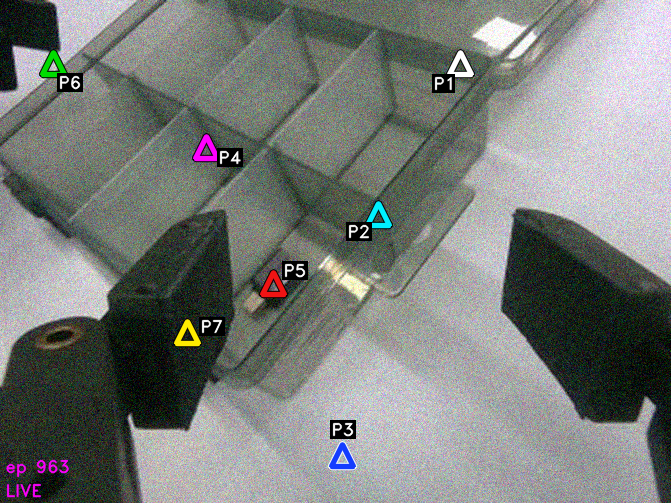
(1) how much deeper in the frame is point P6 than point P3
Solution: 0.185 meters.
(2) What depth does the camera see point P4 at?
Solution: 0.197 meters.
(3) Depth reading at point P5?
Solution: 0.170 meters.
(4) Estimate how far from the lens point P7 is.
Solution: 0.076 meters.
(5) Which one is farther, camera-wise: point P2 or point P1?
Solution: Point P1.
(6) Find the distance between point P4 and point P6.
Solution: 0.216 meters.
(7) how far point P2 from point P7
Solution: 0.075 meters.
